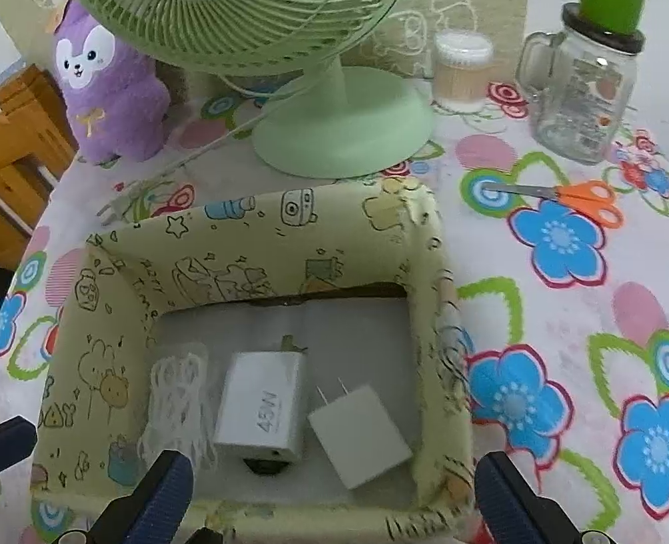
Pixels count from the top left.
Q1. Estimate the real-world distance between point <206, 55> and point <80, 232>. I need it in inches.
A1. 9.8

Q2. If I'm looking through this camera, how far away is point <117, 321> (inches)?
A2. 8.9

Q3. How far is point <234, 203> to point <384, 389> (inches)?
A3. 5.3

Q4. Could you check which is nearer to the camera, point <206, 55> or point <424, 329>?
A4. point <424, 329>

